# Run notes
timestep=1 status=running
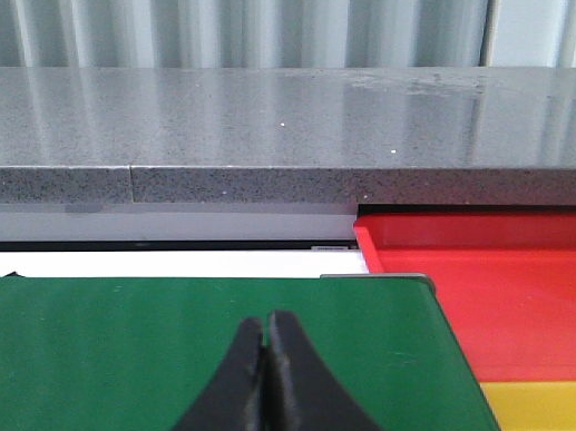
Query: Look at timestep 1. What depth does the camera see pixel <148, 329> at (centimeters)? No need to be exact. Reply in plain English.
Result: It's roughly 32 cm from the lens.
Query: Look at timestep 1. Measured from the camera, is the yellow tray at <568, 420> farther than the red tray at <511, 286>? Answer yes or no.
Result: no
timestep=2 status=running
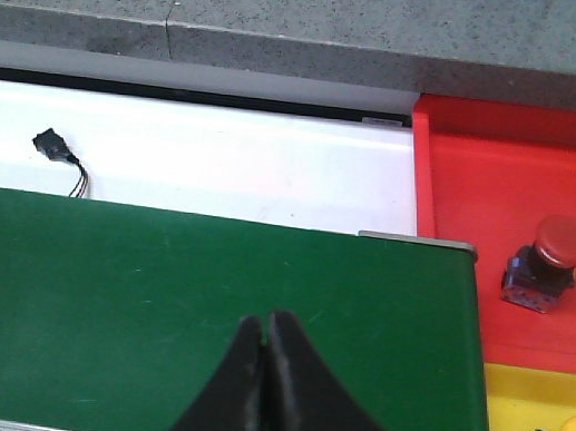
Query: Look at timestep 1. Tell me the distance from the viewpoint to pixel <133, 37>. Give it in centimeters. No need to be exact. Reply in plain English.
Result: Looks like 99 cm.
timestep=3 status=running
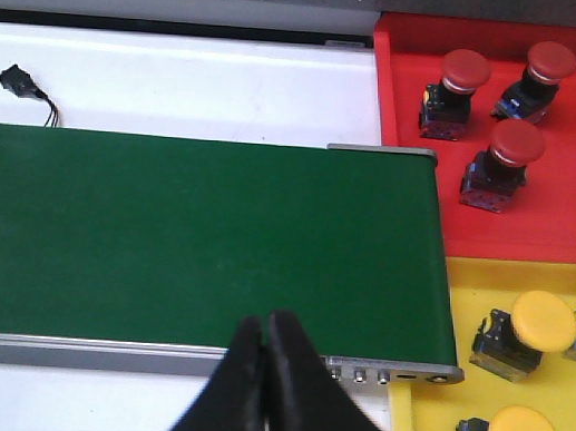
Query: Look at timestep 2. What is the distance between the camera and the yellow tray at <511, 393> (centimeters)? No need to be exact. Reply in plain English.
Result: The depth is 37 cm.
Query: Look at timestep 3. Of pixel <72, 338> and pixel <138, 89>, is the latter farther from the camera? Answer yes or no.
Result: yes
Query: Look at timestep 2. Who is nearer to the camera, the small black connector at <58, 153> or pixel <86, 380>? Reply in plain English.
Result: Pixel <86, 380> is the nearer one.
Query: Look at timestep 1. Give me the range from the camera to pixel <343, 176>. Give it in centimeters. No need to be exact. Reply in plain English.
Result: Roughly 52 cm from the viewpoint.
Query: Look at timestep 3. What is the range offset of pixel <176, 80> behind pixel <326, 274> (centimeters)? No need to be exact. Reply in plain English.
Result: 16 cm more distance.
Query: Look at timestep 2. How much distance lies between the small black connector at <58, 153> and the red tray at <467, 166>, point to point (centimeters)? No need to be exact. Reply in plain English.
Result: Straight line: 36 cm.
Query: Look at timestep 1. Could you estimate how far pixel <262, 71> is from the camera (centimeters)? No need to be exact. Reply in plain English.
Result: 99 cm.
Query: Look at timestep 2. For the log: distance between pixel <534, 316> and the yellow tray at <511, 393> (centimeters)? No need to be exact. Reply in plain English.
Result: 7 cm or so.
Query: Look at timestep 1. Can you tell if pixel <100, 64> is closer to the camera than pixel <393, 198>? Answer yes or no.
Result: no
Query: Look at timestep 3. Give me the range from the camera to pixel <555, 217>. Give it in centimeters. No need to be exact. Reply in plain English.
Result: About 45 cm from the camera.
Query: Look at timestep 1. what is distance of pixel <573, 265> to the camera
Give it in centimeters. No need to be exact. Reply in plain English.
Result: Roughly 53 cm from the viewpoint.
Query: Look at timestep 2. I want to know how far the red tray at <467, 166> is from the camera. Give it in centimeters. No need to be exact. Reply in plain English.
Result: It's 49 cm away.
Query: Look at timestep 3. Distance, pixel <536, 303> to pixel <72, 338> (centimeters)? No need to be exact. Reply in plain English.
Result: About 27 cm, straight-line.
